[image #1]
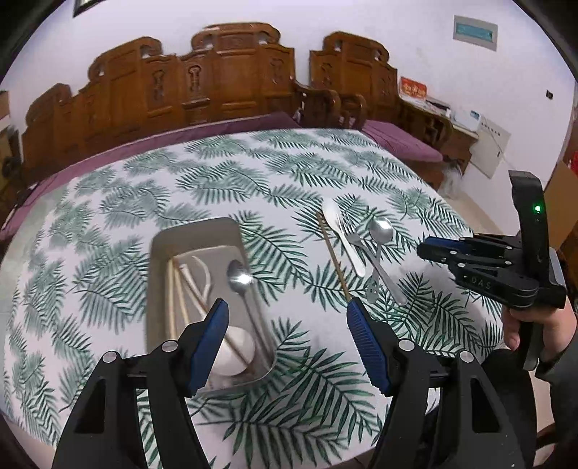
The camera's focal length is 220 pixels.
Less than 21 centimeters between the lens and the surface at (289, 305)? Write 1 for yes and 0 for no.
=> 0
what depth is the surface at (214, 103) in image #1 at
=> The surface at (214, 103) in image #1 is at a depth of 104.2 centimeters.
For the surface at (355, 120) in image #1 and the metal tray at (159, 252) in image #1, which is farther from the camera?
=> Comparing how far the surface at (355, 120) in image #1 and the metal tray at (159, 252) in image #1 are from the camera, the farther is the surface at (355, 120) in image #1.
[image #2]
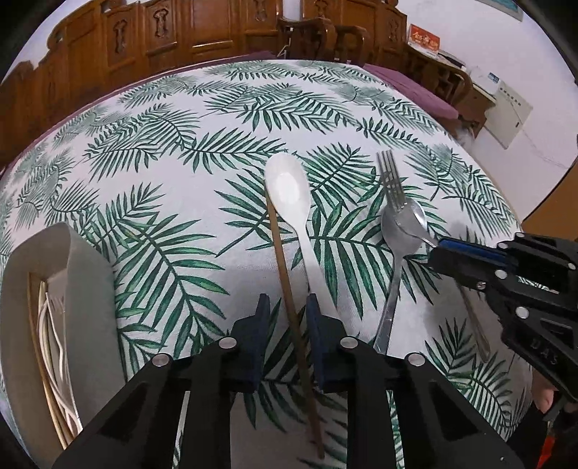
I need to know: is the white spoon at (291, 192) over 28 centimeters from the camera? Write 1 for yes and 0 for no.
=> 0
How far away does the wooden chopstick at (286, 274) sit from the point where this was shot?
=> The z-distance from the camera to the wooden chopstick at (286, 274) is 14.6 centimeters.
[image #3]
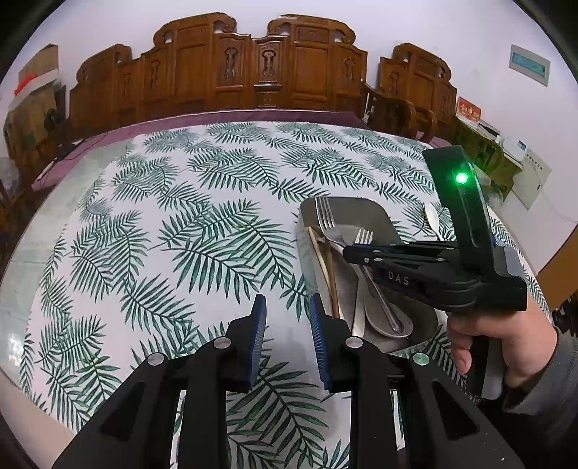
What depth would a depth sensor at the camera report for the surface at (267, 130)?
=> The distance from the camera to the surface at (267, 130) is 57.9 centimeters.
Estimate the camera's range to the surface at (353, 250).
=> The distance from the camera to the surface at (353, 250) is 22.6 centimeters.
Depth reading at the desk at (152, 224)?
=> The camera is separated from the desk at (152, 224) by 31.1 centimeters.
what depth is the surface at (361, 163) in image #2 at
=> The distance between the lens and the surface at (361, 163) in image #2 is 21.2 centimeters.
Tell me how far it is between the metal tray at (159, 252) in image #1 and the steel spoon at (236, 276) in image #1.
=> The straight-line distance between the metal tray at (159, 252) in image #1 and the steel spoon at (236, 276) in image #1 is 11.6 centimeters.
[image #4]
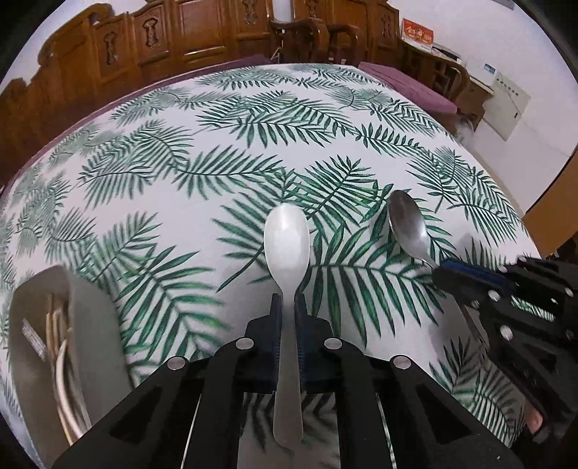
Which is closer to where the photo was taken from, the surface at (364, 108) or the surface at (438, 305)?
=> Between the surface at (438, 305) and the surface at (364, 108), the nearer to the camera turns out to be the surface at (438, 305).
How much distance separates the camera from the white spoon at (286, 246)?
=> The image puts the white spoon at (286, 246) at a depth of 14.7 centimeters.
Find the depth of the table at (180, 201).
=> Relative to the camera, the table at (180, 201) sits at a depth of 18.2 centimeters.
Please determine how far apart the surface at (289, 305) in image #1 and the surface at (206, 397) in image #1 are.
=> Taking depth into account, the surface at (289, 305) in image #1 and the surface at (206, 397) in image #1 are 14.9 centimeters apart.
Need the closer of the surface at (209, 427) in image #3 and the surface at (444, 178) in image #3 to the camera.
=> Comparing the surface at (209, 427) in image #3 and the surface at (444, 178) in image #3, the smaller distance from the camera belongs to the surface at (209, 427) in image #3.
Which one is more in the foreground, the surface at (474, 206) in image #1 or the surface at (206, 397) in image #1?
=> Between the surface at (474, 206) in image #1 and the surface at (206, 397) in image #1, the one more in the foreground is the surface at (206, 397) in image #1.
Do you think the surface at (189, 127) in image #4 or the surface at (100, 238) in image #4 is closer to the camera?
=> In the comparison between the surface at (189, 127) in image #4 and the surface at (100, 238) in image #4, the closer to the camera is the surface at (100, 238) in image #4.
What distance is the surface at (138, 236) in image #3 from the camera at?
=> The camera sees the surface at (138, 236) in image #3 at a depth of 29.1 centimeters.
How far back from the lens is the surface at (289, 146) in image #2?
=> As far as I can tell, the surface at (289, 146) in image #2 is 21.5 centimeters from the camera.
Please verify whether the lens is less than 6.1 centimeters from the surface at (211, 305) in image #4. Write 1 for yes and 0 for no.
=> 0
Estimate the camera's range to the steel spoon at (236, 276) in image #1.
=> Seen from the camera, the steel spoon at (236, 276) in image #1 lies at a depth of 27.0 centimeters.
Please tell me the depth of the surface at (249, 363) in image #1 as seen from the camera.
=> From where the picture was taken, the surface at (249, 363) in image #1 is about 18.8 centimeters away.
